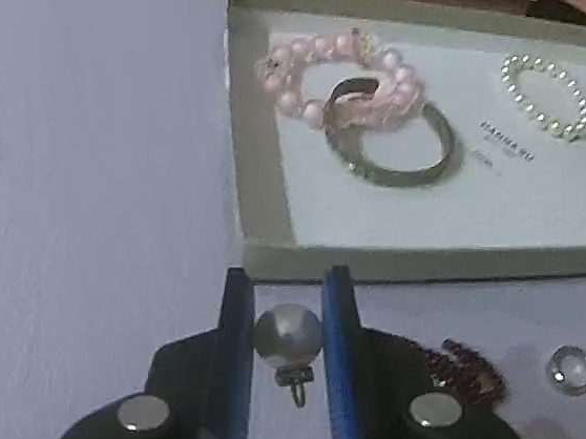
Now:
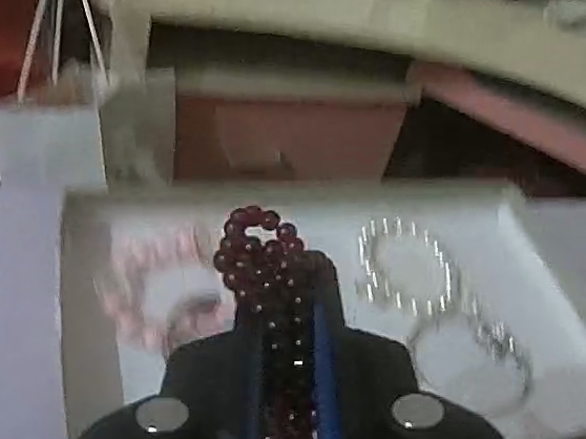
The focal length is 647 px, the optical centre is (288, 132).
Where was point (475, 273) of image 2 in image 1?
out of view
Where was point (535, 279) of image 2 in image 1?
out of view
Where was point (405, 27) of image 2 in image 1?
out of view
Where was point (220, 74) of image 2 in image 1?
out of view
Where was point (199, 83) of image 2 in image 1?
out of view
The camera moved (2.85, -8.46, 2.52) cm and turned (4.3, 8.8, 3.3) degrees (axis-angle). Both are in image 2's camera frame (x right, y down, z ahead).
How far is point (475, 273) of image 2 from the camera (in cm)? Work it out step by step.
In image 1: out of view, so can't triangulate
Depth by eye ≈ 39.3 cm
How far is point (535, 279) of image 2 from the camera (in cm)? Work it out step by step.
In image 1: out of view, so can't triangulate
Depth by eye ≈ 39.7 cm
